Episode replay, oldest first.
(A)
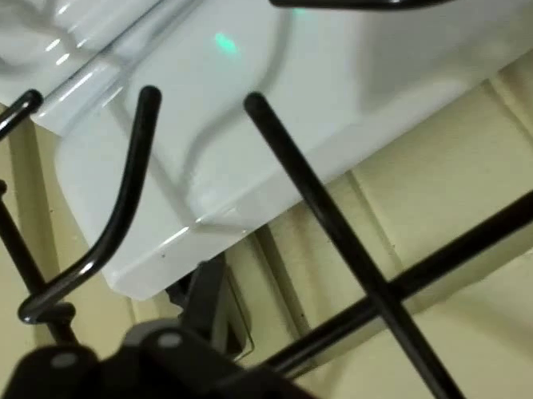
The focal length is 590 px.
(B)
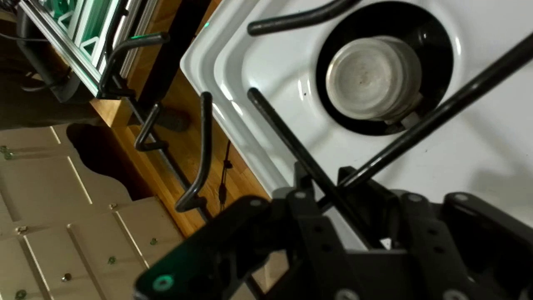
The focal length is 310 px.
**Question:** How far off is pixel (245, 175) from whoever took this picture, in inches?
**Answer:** about 58.1 in

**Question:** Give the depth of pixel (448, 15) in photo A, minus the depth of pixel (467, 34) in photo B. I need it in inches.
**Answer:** 1.4 in

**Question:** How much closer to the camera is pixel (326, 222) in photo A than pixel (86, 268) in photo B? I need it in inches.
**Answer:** 45.2 in

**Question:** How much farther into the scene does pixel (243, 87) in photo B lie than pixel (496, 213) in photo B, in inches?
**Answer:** about 7.5 in

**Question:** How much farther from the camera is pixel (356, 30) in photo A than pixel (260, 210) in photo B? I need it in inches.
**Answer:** 5.7 in

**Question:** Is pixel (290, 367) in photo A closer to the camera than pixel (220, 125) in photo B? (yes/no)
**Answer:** yes

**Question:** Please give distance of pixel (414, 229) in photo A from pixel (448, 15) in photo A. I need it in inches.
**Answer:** about 4.0 in

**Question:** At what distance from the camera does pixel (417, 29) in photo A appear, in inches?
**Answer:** about 9.9 in

